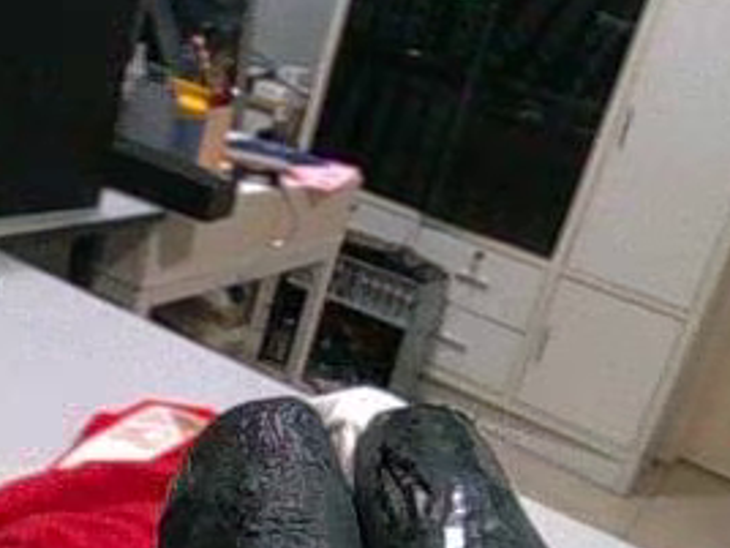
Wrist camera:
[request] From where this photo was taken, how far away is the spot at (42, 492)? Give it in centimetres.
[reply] 38.9 cm from the camera.
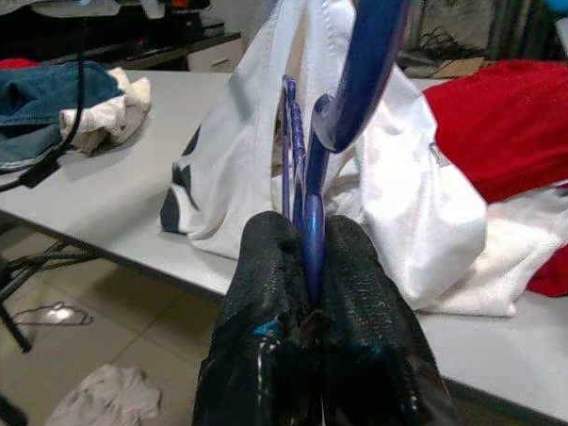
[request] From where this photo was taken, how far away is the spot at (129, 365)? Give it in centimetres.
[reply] 107.1 cm from the camera.
